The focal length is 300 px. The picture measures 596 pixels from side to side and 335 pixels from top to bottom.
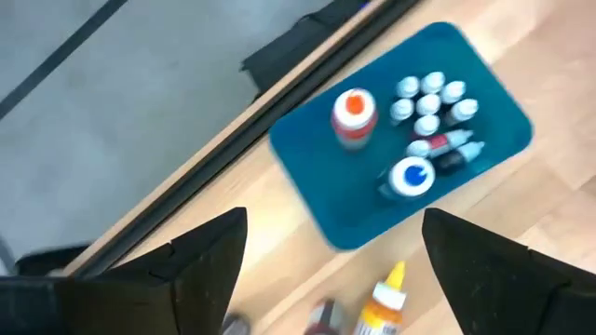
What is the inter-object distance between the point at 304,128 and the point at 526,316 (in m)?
0.242

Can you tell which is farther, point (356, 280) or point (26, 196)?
point (26, 196)

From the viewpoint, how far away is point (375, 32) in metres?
0.315

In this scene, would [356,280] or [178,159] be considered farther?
[178,159]

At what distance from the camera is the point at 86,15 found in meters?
1.288

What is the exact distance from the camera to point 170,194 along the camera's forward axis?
0.327 metres

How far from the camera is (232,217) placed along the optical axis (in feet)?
0.324

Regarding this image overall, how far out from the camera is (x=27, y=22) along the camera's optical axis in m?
1.309

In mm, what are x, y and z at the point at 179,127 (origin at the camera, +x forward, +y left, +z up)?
(1227, 496, 179)

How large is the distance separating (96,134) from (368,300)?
1.383 metres

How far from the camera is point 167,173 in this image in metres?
1.216

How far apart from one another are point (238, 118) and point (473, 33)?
0.869 ft

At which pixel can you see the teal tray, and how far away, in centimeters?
(485, 113), 26.2 centimeters

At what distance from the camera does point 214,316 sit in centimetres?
8.3

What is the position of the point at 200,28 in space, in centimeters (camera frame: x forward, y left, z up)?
(125.5, 42.0, 59.7)

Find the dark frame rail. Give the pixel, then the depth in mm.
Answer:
(250, 128), 317 mm

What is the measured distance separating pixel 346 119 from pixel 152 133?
3.974 ft

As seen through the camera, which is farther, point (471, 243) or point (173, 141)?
point (173, 141)

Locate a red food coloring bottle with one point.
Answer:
(353, 113)

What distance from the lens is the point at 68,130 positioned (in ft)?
4.225
